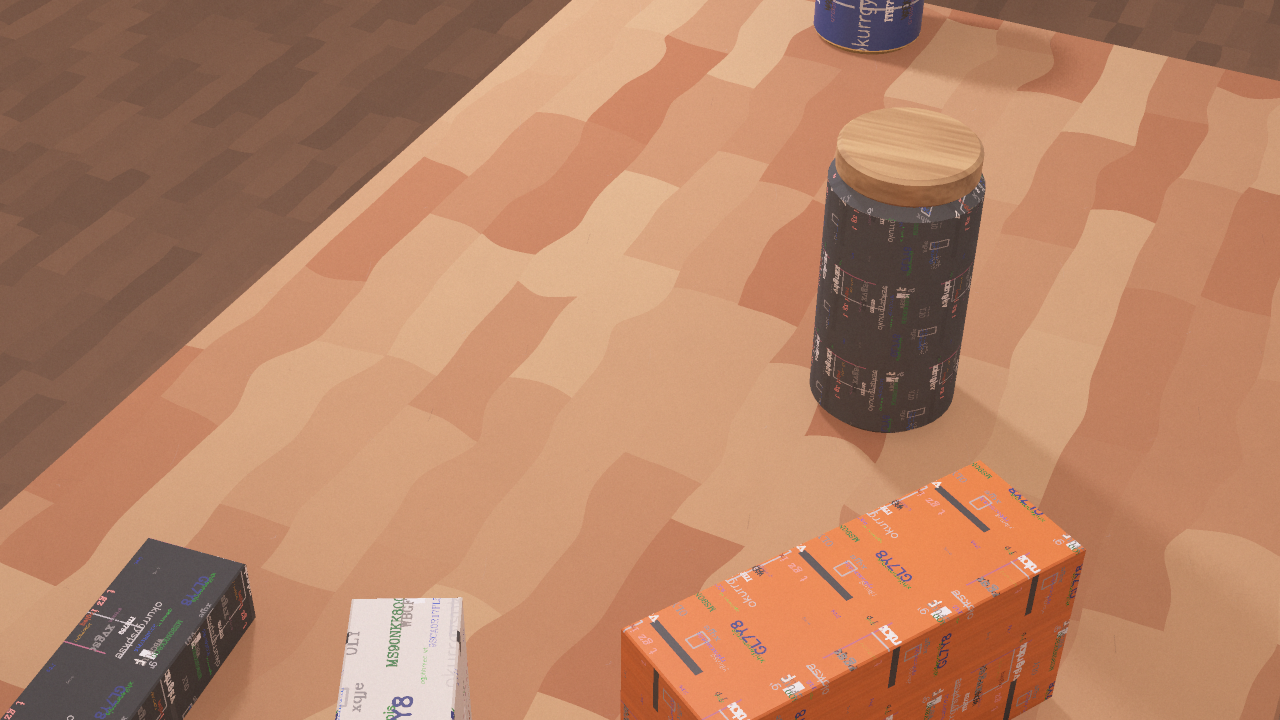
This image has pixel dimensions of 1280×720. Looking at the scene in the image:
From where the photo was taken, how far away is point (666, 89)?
116.2 cm

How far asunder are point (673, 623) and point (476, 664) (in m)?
0.136

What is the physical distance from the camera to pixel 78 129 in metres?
2.848

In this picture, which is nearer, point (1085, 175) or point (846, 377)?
point (846, 377)

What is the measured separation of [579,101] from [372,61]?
6.432 ft

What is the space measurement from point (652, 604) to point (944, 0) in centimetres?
260.9

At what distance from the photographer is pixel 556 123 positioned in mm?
1126

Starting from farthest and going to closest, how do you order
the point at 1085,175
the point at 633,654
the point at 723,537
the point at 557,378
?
the point at 1085,175, the point at 557,378, the point at 723,537, the point at 633,654

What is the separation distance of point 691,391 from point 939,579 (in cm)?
25.7

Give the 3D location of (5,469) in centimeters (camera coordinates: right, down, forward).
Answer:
(-79.5, 13.7, 220.9)

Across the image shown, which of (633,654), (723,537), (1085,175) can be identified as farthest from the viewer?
(1085,175)

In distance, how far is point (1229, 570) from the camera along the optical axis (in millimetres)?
819

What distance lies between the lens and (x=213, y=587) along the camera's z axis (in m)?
0.756

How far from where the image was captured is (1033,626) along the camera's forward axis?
71.2 centimetres

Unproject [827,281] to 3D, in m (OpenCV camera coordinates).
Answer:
(0.091, -0.038, 0.856)

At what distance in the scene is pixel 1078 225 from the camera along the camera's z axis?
1.041 meters

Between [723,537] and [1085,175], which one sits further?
[1085,175]

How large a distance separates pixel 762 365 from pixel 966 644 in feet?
0.904

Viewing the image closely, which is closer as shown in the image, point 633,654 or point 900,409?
point 633,654

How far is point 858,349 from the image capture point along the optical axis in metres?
0.858

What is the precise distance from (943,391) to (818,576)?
0.222 metres

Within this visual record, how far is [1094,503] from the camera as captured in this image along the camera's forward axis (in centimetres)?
85.3

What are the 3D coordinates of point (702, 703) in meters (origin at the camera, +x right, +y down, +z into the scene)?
(0.023, 0.124, 0.637)
